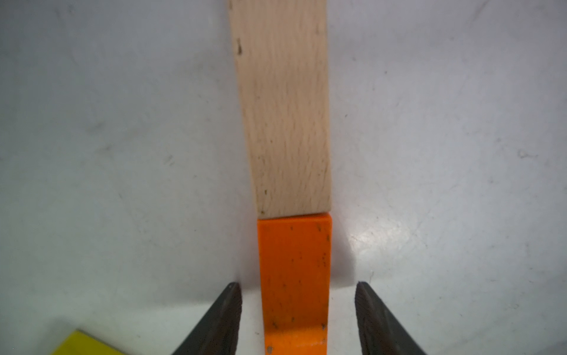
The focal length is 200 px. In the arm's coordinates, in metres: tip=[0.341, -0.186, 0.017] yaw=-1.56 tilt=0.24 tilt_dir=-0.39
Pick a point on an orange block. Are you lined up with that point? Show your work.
Orange block: at (294, 276)
Going straight down, the gripper lands at: (293, 291)
Offset right in the image ≈ -0.001 m
Offset up in the image ≈ 0.017 m
Image right, in the arm's axes = (cos(yaw), sin(yaw)) = (cos(-1.56), sin(-1.56)) = (0.011, -1.000)
Image up, in the arm's axes = (-sin(yaw), cos(yaw)) = (1.000, 0.011)
Move = offset right × image right + offset up × image up = -0.001 × (0.011, -1.000) + 0.017 × (1.000, 0.011) = (0.017, 0.001) m
New position = tip + move = (0.341, -0.186) + (0.017, 0.001) = (0.358, -0.185) m
Length of the move = √(0.017² + 0.001²) = 0.017 m
Lined up (within 0.02 m)? 0.017 < 0.02, so yes
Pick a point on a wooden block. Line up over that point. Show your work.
Wooden block: at (286, 108)
Going straight down, the gripper lands at: (293, 291)
Offset right in the image ≈ -0.004 m
Offset up in the image ≈ 0.077 m
Image right, in the arm's axes = (cos(yaw), sin(yaw)) = (cos(-1.56), sin(-1.56)) = (0.011, -1.000)
Image up, in the arm's axes = (-sin(yaw), cos(yaw)) = (1.000, 0.011)
Move = offset right × image right + offset up × image up = -0.004 × (0.011, -1.000) + 0.077 × (1.000, 0.011) = (0.077, 0.005) m
New position = tip + move = (0.341, -0.186) + (0.077, 0.005) = (0.418, -0.181) m
Length of the move = √(0.077² + 0.005²) = 0.077 m
Lined up already (within 0.02 m)? 0.077 ≥ 0.02, so no
